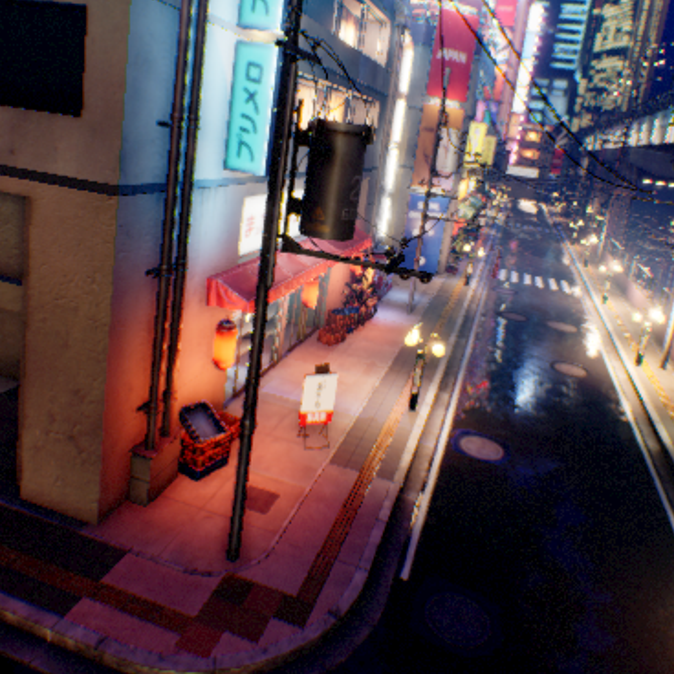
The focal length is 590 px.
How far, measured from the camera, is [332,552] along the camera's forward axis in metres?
10.8

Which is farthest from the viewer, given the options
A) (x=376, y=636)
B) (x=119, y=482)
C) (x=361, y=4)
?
(x=361, y=4)

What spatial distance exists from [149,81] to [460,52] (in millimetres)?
23774

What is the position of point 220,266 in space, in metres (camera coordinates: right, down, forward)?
(-2.50, -1.59, 12.58)

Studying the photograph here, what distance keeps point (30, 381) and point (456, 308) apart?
19.5 metres

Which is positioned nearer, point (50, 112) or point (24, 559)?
point (50, 112)

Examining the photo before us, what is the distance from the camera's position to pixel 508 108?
73.2 meters

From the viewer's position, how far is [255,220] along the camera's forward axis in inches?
560

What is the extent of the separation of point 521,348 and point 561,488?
964 centimetres

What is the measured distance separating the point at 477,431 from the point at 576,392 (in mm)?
5366

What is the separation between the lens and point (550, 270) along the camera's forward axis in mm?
39495

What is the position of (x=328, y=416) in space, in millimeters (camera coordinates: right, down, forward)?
(-179, 1719, 14008)

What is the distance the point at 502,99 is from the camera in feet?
238

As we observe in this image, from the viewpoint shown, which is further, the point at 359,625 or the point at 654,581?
the point at 654,581

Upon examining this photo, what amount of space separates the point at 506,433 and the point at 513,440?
1.22 ft

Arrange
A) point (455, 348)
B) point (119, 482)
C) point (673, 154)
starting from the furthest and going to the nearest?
point (673, 154)
point (455, 348)
point (119, 482)

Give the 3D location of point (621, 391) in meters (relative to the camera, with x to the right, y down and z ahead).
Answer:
(9.66, 1.68, 20.26)

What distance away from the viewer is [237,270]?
13.0 meters

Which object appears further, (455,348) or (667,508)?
(455,348)

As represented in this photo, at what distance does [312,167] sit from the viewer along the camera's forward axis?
7.75m

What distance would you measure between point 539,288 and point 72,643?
3004 centimetres

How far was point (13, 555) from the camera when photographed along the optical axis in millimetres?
9822

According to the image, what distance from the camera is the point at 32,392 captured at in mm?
10375
